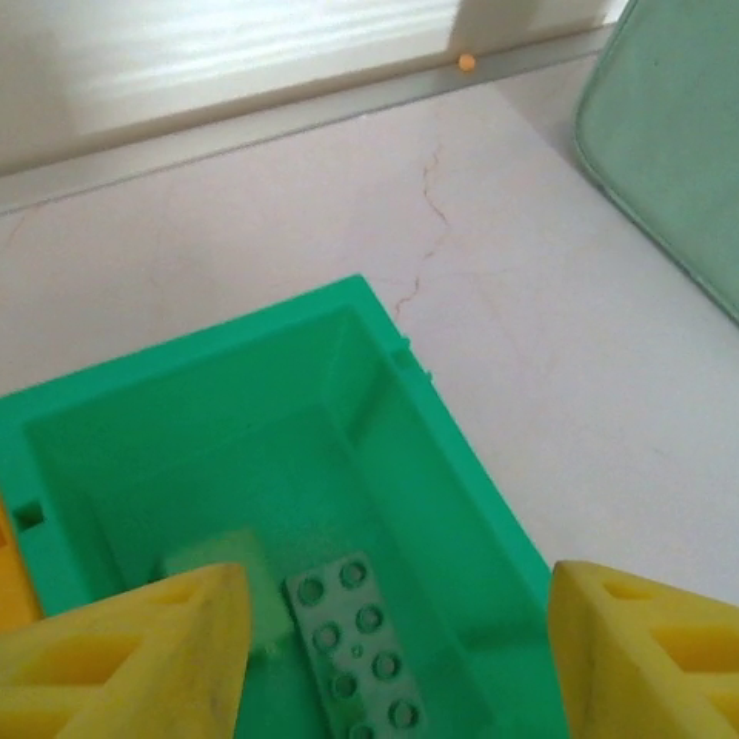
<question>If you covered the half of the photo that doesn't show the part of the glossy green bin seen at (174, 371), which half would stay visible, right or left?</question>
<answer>left</answer>
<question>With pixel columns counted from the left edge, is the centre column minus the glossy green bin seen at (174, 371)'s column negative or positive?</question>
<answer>positive</answer>
